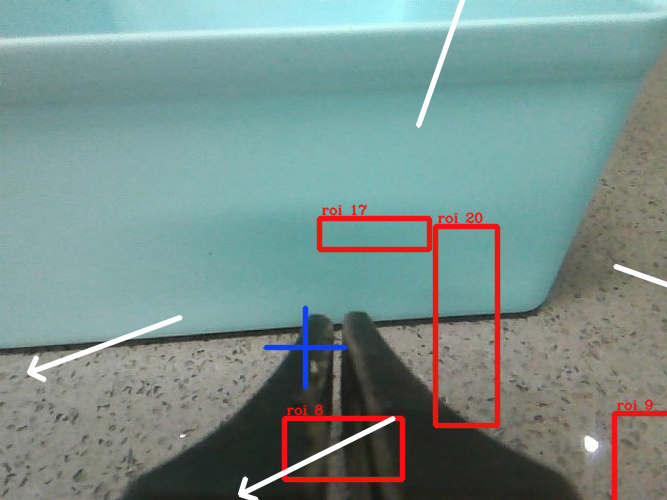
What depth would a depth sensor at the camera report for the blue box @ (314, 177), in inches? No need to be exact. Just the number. 5
